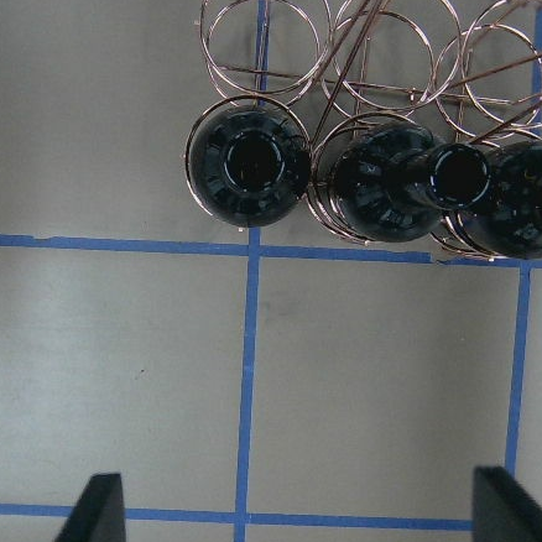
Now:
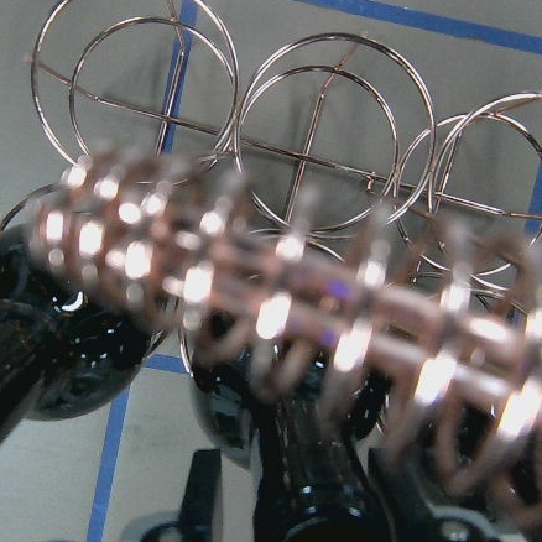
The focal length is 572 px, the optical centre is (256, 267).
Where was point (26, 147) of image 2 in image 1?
[162, 108]
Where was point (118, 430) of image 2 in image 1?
[254, 307]
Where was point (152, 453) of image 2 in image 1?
[281, 321]
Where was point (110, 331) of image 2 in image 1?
[293, 158]
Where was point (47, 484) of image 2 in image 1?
[207, 356]
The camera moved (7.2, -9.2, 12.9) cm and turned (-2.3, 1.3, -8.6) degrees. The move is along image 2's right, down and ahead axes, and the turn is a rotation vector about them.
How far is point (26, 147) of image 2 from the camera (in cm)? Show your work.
Same point in image 1: (162, 108)
Lens distortion: small
With the camera's turn undone = (162, 108) rotated by (2.3, -1.3, 8.6) degrees = (174, 69)
Parallax in x = 174 − 26 = 148 px
Pixels from centre = 174 − 256 = -82 px
Depth = (focal length × move right − pixels from centre × move ahead) ÷ parallax = (572 × 7.2 − (-82) × 12.9) ÷ 148 = (4118.4 − (-1057.8)) ÷ 148 = 5176.2 ÷ 148 = 35.0 cm
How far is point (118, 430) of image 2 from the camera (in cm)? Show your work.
Same point in image 1: (254, 307)
Lens distortion: small
With the camera's turn undone = (254, 307) rotated by (2.3, -1.3, 8.6) degrees = (237, 282)
Parallax in y = 282 − 430 = -148 px
Pixels from centre = 282 − 267 = 15 px
Depth = (focal length × move down − pixels from centre × move ahead) ÷ parallax = (572 × (-9.2) − 15 × 12.9) ÷ (-148) = (-5262.4 − 193.5) ÷ (-148) = -5455.9 ÷ (-148) = 36.9 cm
